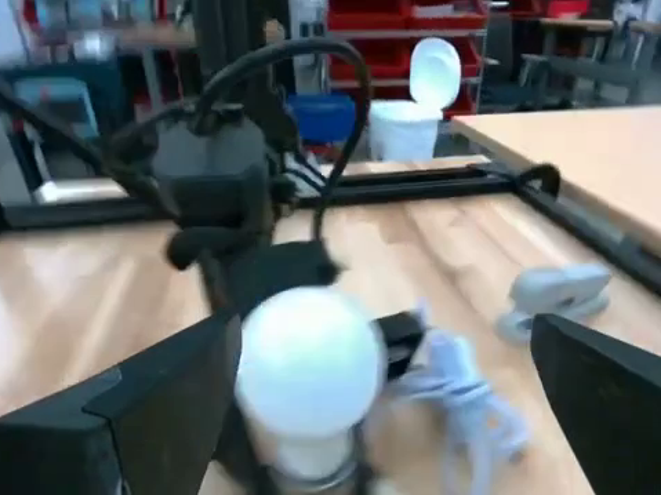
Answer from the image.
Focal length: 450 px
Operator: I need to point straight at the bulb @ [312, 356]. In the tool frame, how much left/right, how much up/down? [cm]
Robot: 2.1 cm to the left, 3.4 cm down.
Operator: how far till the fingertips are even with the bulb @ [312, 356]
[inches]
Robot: 1.4 in.
